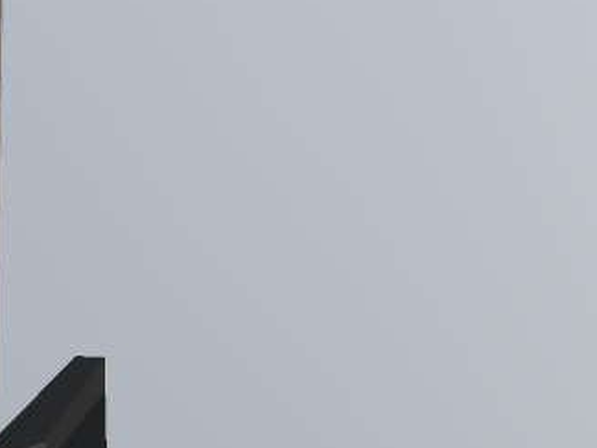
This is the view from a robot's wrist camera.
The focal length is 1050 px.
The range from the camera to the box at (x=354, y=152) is 27.3 cm.
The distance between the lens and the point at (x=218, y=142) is 27.5 cm.
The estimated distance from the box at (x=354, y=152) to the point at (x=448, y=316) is 5.1 cm.
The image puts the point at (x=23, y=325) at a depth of 29.0 cm.
